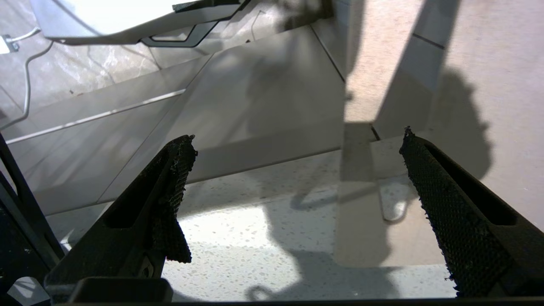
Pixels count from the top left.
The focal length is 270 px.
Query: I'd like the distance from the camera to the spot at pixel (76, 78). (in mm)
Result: 903 mm.
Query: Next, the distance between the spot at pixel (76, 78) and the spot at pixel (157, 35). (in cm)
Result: 43.4 cm.
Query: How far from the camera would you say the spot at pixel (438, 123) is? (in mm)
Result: 159 mm.
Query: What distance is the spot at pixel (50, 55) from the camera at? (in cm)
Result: 87.1 cm.
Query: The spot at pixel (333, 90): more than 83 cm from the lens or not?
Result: No.
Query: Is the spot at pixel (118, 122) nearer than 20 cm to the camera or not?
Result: No.
